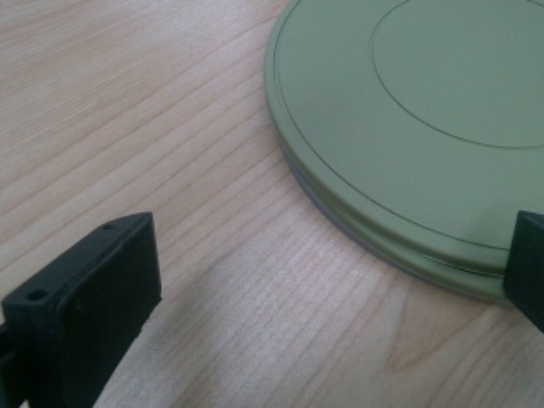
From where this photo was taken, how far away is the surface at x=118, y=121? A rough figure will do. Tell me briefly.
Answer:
Approximately 15 centimetres.
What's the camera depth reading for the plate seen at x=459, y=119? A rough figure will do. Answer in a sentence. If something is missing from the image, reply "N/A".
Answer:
I'd say 11 centimetres.
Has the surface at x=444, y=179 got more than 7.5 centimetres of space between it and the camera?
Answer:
yes
